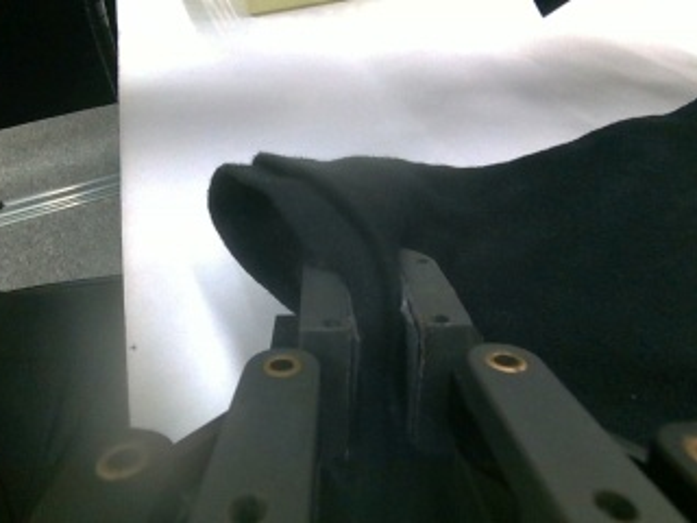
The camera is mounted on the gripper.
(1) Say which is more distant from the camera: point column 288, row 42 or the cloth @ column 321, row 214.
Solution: point column 288, row 42
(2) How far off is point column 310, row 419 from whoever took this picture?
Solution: 2.4 inches
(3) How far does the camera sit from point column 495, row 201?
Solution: 6.9 inches
